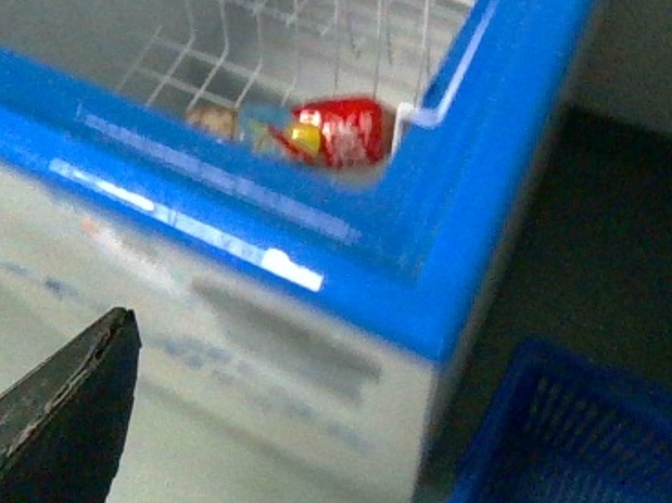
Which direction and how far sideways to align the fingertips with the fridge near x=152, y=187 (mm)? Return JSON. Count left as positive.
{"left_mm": 103}

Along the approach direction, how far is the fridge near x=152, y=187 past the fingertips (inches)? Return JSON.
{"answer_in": 7.6}

